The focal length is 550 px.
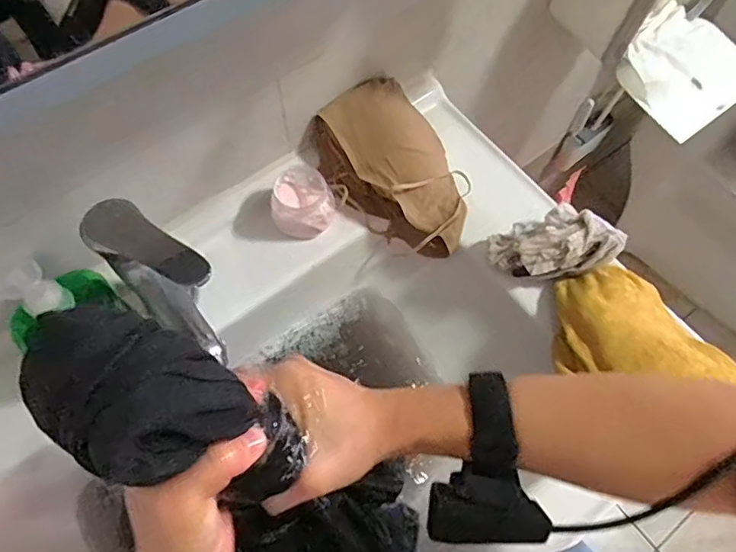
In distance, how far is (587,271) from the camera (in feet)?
1.81

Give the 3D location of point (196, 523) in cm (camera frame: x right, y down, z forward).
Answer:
(-8.0, 11.5, 25.5)

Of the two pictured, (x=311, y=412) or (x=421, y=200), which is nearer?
(x=311, y=412)

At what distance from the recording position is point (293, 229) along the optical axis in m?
0.57

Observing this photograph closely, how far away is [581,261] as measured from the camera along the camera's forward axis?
540 millimetres

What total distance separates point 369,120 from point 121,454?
1.480ft

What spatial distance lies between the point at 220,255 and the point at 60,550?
0.33 metres

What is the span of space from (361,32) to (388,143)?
4.42 inches

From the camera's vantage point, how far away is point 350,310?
0.66 m

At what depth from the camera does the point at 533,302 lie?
0.57 m

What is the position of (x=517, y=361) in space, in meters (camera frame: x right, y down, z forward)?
(0.169, 0.097, 0.620)

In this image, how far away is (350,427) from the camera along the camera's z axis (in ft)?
1.10

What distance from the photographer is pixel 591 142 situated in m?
1.20

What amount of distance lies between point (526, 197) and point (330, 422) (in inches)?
15.96

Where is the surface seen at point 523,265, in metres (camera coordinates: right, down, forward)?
(0.156, -0.010, 0.551)

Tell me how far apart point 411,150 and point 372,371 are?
10.06 inches

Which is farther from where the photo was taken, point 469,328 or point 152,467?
point 469,328

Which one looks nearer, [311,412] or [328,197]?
[311,412]

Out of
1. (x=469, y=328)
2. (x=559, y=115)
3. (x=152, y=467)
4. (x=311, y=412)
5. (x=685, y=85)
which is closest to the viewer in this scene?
(x=152, y=467)

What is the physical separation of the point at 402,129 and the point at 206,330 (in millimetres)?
310

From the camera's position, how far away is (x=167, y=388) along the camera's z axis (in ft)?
0.75

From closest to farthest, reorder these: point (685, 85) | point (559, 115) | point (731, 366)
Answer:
point (731, 366), point (685, 85), point (559, 115)

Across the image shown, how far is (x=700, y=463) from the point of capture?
0.953 ft
